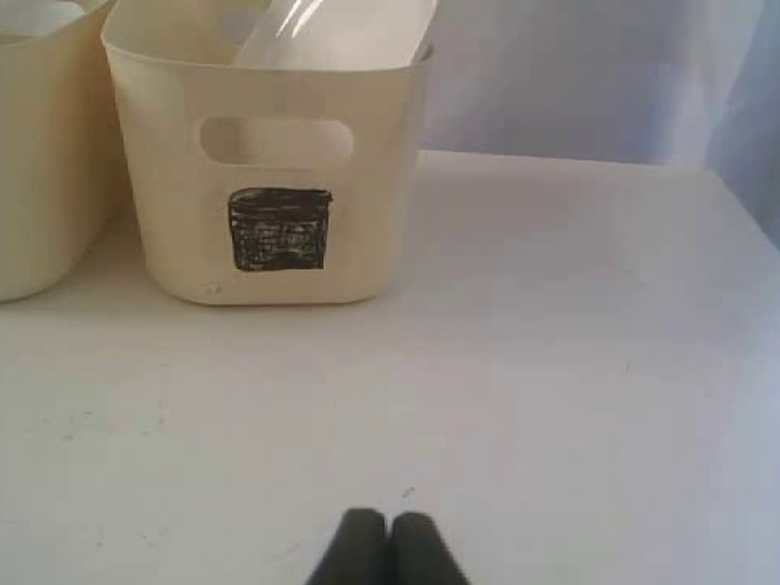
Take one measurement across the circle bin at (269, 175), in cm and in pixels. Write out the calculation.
Physical size ≈ 15.9 cm
Opposite edges: (127, 152), (415, 152)
Size in the image = 415 - 127 = 288 px
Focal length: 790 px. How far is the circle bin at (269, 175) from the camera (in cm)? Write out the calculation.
Distance from the camera = focal length · physical size / size in the image = 790 · 15.9 / 288 = 43.6 cm
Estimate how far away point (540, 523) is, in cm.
35.4
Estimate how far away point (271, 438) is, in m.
0.39
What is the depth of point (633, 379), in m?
0.45
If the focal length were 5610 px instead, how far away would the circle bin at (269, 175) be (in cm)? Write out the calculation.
Distance from the camera = focal length · physical size / size in the image = 5610 · 15.9 / 288 = 309.7 cm
